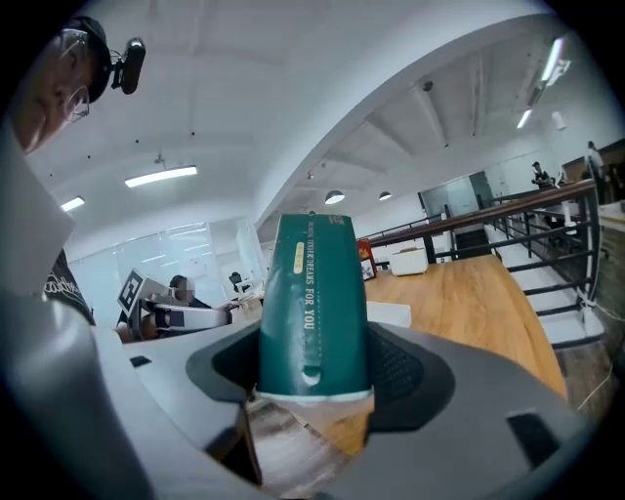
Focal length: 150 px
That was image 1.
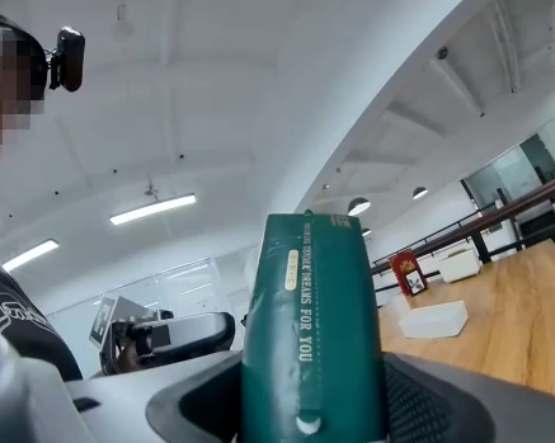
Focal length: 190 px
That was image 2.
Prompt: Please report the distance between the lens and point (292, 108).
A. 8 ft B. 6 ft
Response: A

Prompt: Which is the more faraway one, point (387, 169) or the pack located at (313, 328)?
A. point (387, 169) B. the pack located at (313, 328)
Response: A

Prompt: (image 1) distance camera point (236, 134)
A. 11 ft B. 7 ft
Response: B

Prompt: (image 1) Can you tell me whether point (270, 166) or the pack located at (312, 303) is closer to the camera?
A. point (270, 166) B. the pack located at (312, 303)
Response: B

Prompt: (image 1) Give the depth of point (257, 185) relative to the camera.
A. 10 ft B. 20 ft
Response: A

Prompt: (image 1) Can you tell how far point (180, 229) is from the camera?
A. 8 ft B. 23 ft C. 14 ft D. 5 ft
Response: A

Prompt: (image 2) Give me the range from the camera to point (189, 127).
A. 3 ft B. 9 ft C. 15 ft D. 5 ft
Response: B

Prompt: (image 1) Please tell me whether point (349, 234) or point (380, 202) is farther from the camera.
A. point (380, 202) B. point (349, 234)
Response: A

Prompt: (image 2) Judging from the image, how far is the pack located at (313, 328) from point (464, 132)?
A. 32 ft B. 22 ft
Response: B

